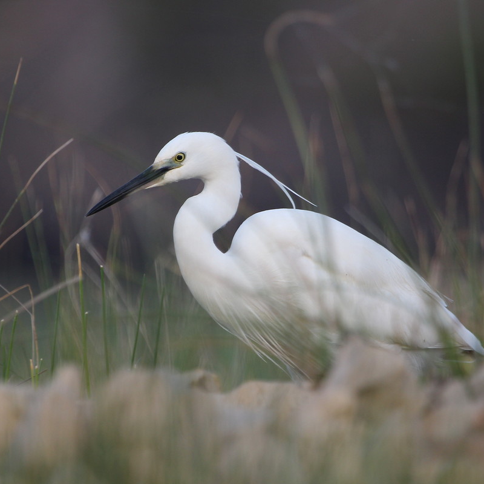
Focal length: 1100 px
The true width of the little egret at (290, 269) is 13 cm.
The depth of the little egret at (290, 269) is 98 cm.
